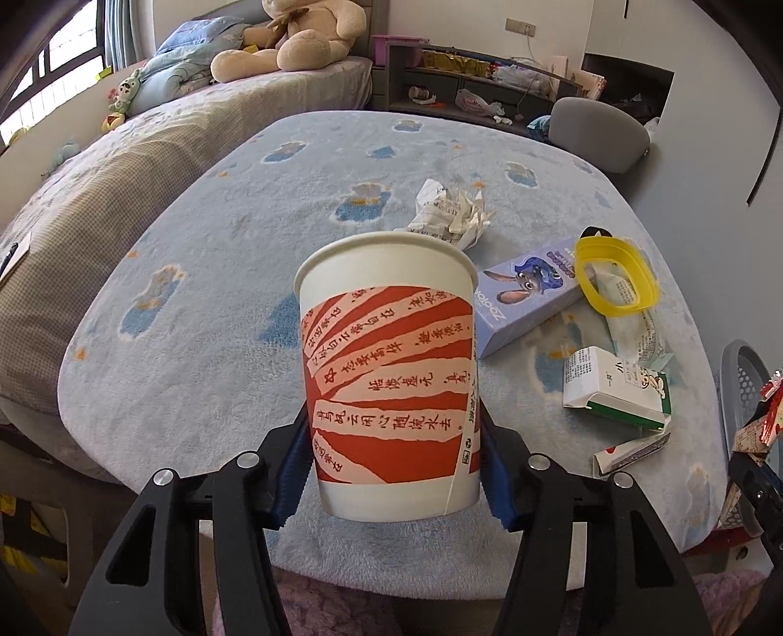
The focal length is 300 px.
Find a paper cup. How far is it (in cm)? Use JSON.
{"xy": [384, 301], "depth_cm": 8.4}
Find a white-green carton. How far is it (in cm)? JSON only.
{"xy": [618, 389], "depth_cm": 15.0}
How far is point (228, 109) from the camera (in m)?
0.47
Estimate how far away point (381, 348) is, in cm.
8.1
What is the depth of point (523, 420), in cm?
16.7
